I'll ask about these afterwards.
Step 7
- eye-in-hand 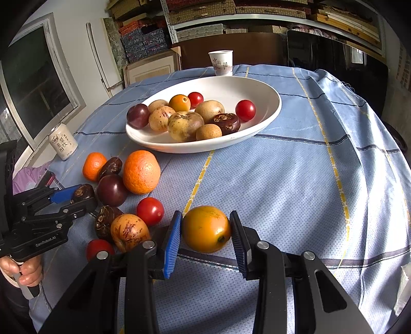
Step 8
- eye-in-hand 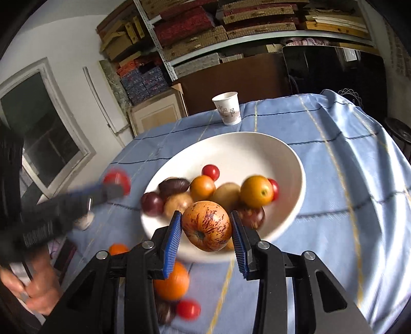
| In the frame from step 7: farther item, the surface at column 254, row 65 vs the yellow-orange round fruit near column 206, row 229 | surface at column 254, row 65 |
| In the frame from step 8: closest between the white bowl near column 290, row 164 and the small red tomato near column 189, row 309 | small red tomato |
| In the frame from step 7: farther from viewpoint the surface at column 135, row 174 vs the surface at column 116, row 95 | surface at column 116, row 95 |
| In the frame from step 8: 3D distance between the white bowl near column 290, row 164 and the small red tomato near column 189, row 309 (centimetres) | 23.0 |
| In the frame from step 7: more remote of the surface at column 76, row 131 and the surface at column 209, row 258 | surface at column 76, row 131 |
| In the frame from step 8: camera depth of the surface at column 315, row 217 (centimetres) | 16.4 |
